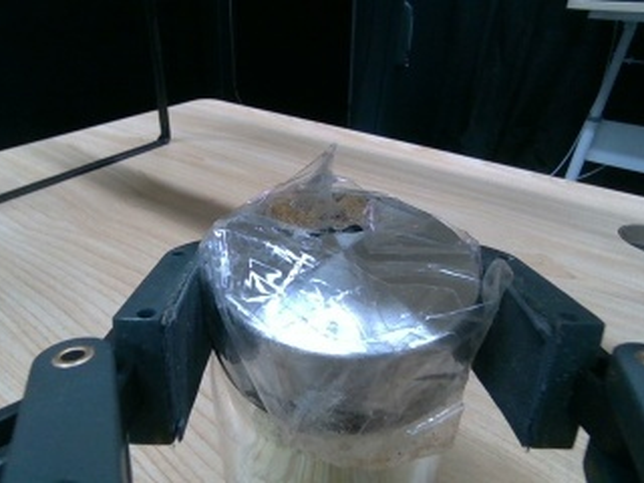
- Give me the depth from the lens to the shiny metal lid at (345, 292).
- ~6.6 cm.
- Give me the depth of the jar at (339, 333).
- ~6.0 cm.
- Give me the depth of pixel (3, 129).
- ~90.7 cm.
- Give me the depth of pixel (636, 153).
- ~147.8 cm.
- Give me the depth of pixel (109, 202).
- ~33.8 cm.
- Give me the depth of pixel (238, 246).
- ~7.5 cm.
